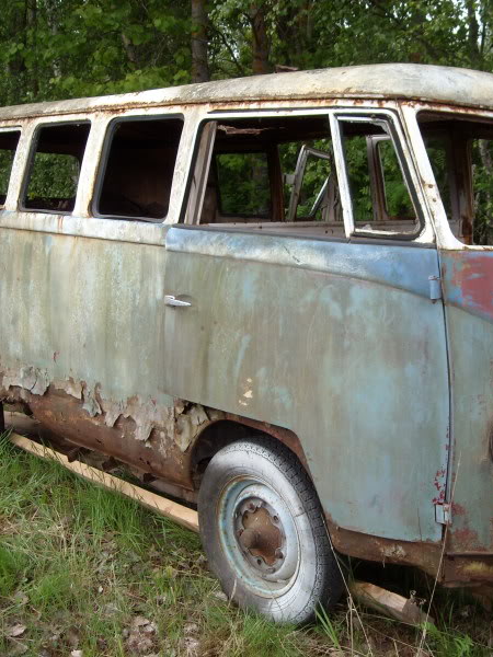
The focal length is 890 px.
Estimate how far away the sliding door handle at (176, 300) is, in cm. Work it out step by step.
Opposite edges: (163, 300), (192, 303)
Actual span ≈ 9.7 cm
Apparent span = √((192 − 163)² + (303 − 300)²) = 29 px
Depth = focal length × actual span ÷ apparent span = 890 × 9.7 ÷ 29 = 297.7 cm
